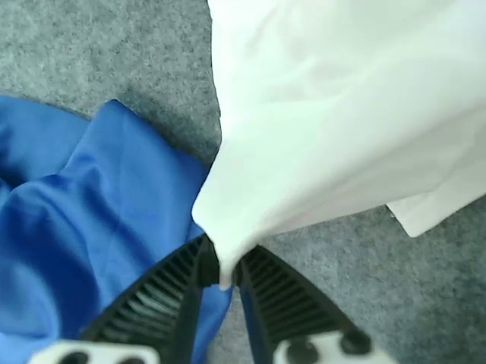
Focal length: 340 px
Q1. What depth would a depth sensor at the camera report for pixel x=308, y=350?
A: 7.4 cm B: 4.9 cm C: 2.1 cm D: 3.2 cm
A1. A

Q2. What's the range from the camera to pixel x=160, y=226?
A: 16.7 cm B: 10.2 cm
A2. A

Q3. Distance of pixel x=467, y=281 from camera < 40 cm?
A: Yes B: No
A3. A

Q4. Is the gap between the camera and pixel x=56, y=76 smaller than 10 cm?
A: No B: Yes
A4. A

